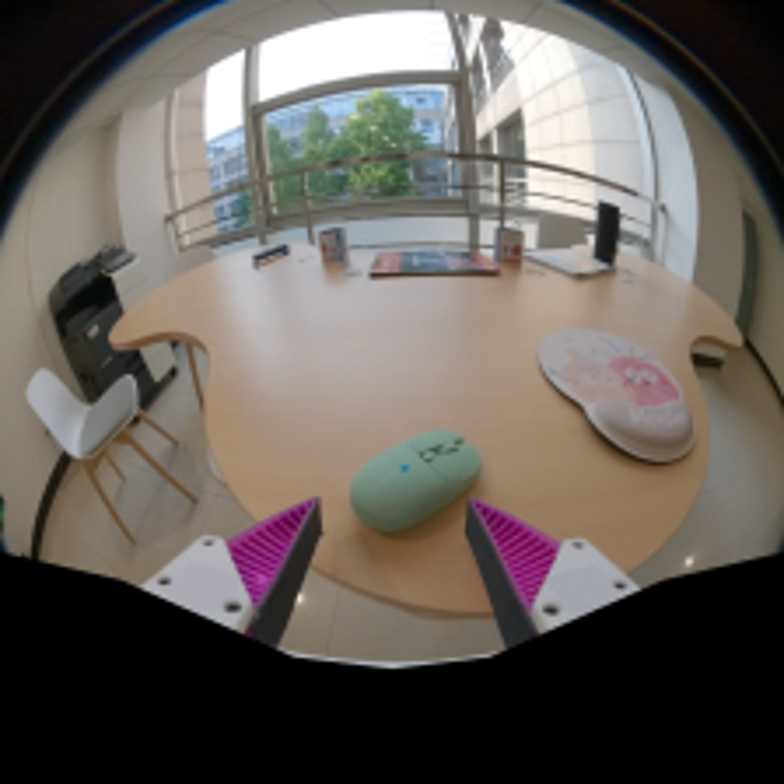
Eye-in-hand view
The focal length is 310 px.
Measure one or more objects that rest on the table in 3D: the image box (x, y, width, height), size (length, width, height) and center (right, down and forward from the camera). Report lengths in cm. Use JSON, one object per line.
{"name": "green computer mouse", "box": [350, 430, 133, 102], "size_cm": [9.5, 5.0, 3.0], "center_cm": [1.8, 6.4, 21.0]}

